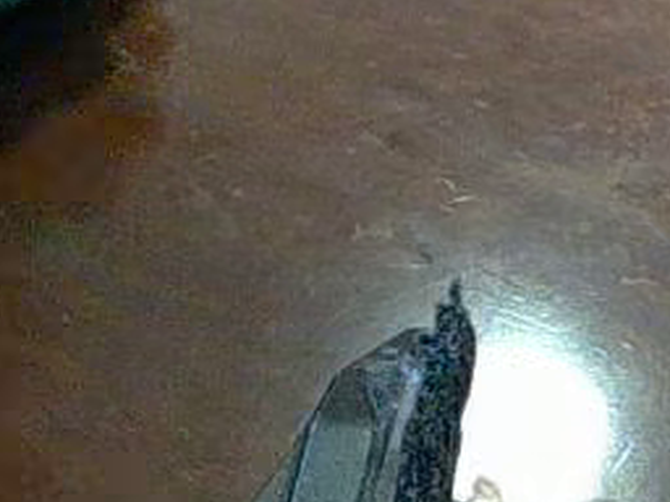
Input: Which is nearer to us in this shot, the point at [265, 200] or the point at [516, 40]?
Options: the point at [265, 200] | the point at [516, 40]
Output: the point at [265, 200]
Input: Can you tell if the point at [535, 27] is closer to the camera than the point at [459, 354]?
Options: No | Yes
Output: No
Input: Give me the depth of the point at [85, 103].
Options: 168 mm | 238 mm
Output: 238 mm
